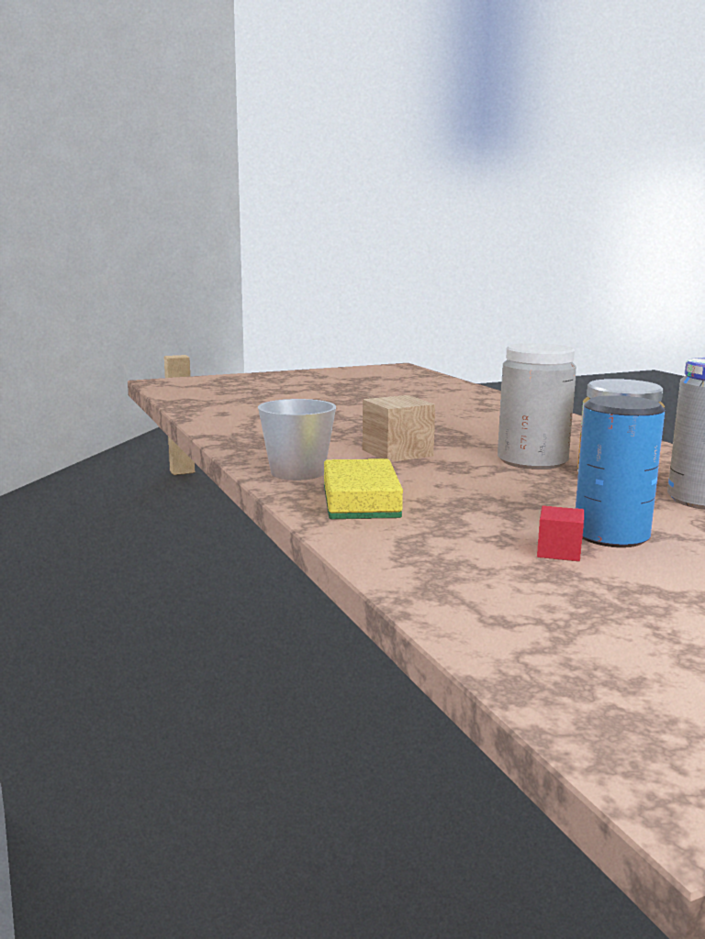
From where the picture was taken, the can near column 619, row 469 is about 71 cm away.
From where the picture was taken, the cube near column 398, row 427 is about 98 cm away.
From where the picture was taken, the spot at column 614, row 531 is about 72 cm away.
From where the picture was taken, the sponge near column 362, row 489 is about 79 cm away.
